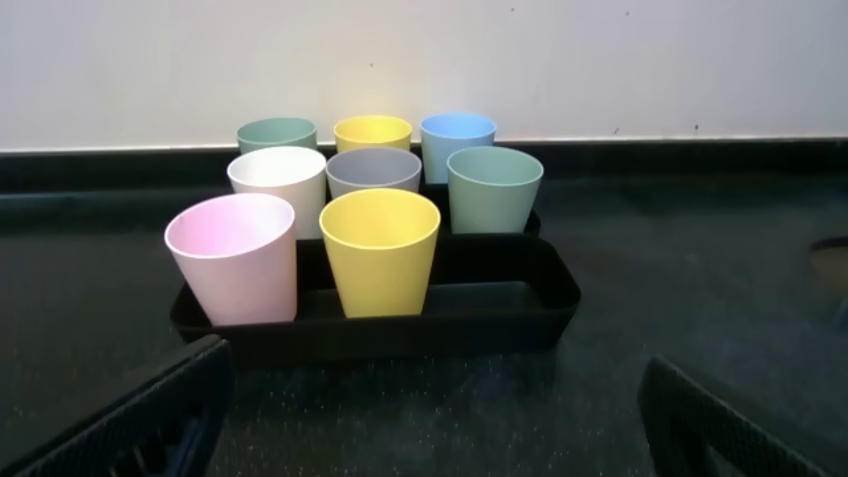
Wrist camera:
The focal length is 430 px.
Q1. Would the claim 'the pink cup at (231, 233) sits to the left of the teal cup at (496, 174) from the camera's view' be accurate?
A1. Yes

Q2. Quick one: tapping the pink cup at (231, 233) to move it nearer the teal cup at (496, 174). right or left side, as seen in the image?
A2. Left

